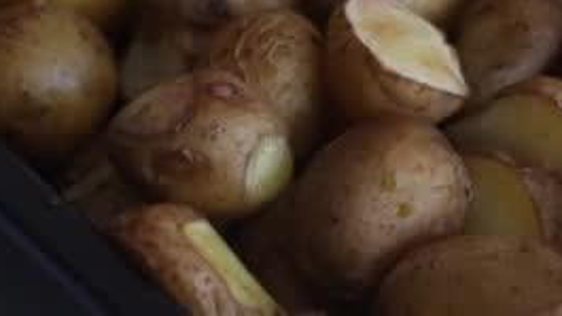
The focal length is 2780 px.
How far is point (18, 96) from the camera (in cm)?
67.7
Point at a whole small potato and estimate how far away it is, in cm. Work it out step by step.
Position in the image: (374, 204)
Endpoints: (300, 268), (446, 141)
Span in pixels = sqrt((446 - 300)**2 + (268 - 141)**2) = 194 px
Physical span ~ 4.3 cm
Depth = focal length * physical span / span in pixels = 2780 * 4.3 / 194 = 61.6 cm
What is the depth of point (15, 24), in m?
0.684
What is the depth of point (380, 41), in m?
0.657
